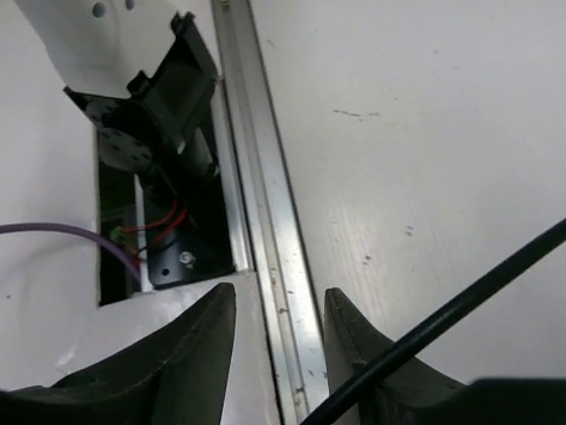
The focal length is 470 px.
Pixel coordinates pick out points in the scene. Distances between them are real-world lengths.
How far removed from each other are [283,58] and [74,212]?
24.2cm

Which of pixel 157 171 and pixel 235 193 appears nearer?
pixel 157 171

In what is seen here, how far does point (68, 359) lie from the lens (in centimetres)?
35.4

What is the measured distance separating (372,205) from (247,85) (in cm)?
18.0

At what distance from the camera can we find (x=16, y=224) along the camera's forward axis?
1.368ft

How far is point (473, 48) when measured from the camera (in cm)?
44.1

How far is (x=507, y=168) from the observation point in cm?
38.1

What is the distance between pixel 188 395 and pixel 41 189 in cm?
39.9

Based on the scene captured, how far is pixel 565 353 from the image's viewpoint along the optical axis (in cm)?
31.1

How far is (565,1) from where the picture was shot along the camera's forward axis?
452 mm

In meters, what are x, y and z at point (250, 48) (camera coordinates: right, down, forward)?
(-0.033, -0.167, 0.489)

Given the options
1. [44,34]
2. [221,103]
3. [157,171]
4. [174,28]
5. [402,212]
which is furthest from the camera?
[221,103]

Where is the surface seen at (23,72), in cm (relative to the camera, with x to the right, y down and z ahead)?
(-27.1, -14.6, 50.2)

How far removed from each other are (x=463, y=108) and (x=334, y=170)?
0.129 metres

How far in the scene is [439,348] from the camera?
0.325m

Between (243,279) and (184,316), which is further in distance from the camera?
(243,279)

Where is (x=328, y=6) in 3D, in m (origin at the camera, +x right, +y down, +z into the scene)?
(0.047, -0.211, 0.490)

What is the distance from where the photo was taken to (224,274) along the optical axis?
367 mm

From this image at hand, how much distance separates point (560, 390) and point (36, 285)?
42.2 cm

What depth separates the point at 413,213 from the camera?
37.4 centimetres

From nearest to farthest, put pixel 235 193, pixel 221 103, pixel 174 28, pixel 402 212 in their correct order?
1. pixel 174 28
2. pixel 402 212
3. pixel 235 193
4. pixel 221 103
